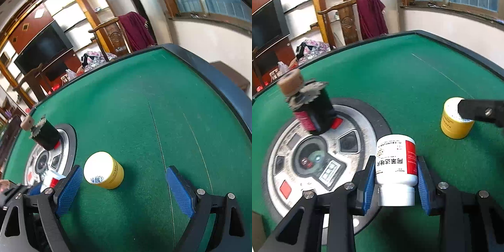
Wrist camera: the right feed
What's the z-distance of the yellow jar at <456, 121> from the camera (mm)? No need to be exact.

132

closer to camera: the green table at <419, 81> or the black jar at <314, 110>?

black jar

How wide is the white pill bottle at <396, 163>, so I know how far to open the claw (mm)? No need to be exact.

32

